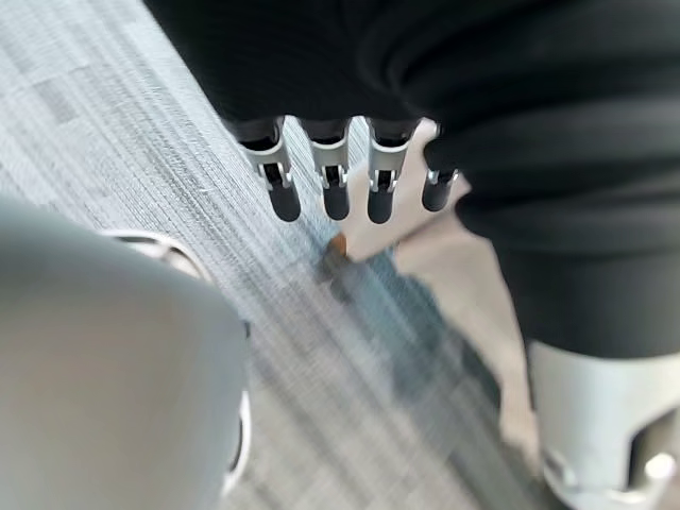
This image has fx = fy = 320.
Question: Distance, point x=27, y=58 to the floor at x=118, y=118? Roughly is fine. Use a full sentence.
Answer: The real-world distance between point x=27, y=58 and the floor at x=118, y=118 is approximately 5 inches.

Question: how far point x=639, y=490 from point x=436, y=431
Roughly is fine. Use a full sentence.
Answer: Measured in 3D, the distance from point x=639, y=490 to point x=436, y=431 is 26 inches.

Question: Tell me how far into the scene the floor at x=118, y=118 sits, measured from the camera. Roughly is fine. Use a full sentence.
Answer: Relative to the camera, the floor at x=118, y=118 sits at a depth of 19 inches.

